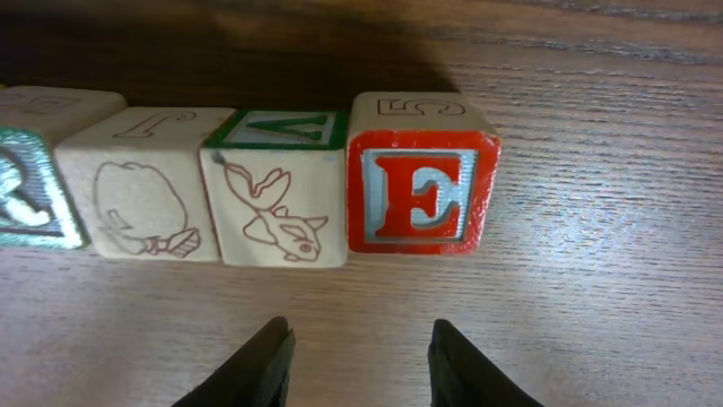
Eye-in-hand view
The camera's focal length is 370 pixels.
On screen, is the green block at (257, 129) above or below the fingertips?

above

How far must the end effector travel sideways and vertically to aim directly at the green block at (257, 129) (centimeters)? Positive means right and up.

(-2.3, 5.2)

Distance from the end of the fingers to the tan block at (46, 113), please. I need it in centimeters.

8.9

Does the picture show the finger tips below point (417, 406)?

no

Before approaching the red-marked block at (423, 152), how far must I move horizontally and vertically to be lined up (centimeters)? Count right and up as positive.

(1.3, 5.0)

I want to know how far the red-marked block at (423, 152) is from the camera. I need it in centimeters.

7.3

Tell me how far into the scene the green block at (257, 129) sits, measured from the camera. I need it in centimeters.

8.3

